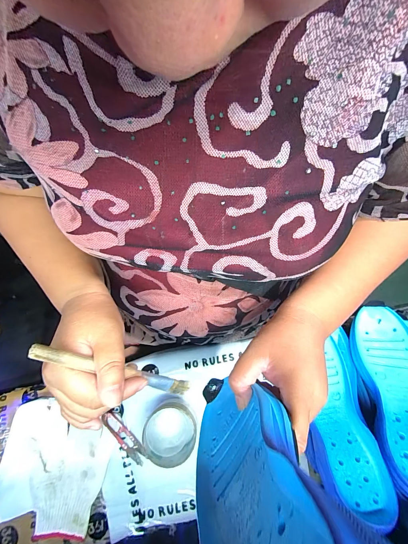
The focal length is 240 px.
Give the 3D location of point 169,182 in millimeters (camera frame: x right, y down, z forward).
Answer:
(-26, -67, 183)

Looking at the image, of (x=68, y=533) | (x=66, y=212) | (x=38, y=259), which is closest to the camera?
(x=66, y=212)

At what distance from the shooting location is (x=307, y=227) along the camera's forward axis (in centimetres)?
18.6

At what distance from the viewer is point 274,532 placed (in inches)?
4.52

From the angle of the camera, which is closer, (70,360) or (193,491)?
(70,360)

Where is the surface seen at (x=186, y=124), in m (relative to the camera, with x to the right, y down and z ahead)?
(-0.011, -0.095, 0.157)

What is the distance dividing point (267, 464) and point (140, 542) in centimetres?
44.4

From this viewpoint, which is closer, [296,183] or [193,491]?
[296,183]

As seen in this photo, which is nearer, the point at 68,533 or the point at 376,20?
the point at 376,20

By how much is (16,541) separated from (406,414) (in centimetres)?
62.1

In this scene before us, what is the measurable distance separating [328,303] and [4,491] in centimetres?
56.0

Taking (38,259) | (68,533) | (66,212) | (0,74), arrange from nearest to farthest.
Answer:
(0,74) < (66,212) < (38,259) < (68,533)

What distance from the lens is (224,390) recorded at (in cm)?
26.8

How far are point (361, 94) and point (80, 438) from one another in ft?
1.798

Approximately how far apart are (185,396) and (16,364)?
1.286 feet

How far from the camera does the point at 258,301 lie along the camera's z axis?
32.4 centimetres

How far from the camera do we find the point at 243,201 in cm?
17.2

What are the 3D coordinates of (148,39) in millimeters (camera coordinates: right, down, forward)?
(-14, -58, 61)

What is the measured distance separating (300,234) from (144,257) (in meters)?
0.135

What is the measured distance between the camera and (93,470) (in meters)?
0.397

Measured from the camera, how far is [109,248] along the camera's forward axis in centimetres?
22.9

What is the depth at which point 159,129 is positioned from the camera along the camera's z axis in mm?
163

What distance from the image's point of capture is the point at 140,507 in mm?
389
